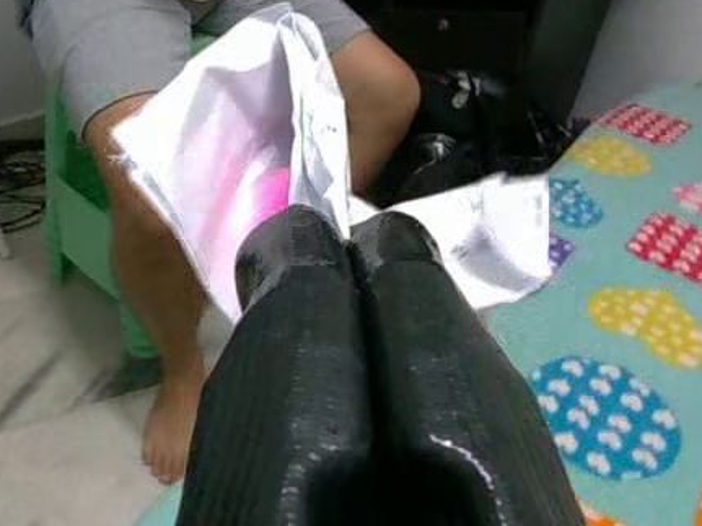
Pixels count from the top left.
Is distance camera to the crumpled wrapper at [240, 132] smaller than 300 mm?
1) Yes
2) No
=> 1
Which is farther from the spot the photo was taken from, pixel [295, 287] or pixel [640, 517]?
1) pixel [640, 517]
2) pixel [295, 287]
=> 1
What's the as-the-crow-flies distance from pixel [531, 38] to pixel [561, 225]?
1) 721 mm
2) 382 mm
3) 1360 mm
=> 2
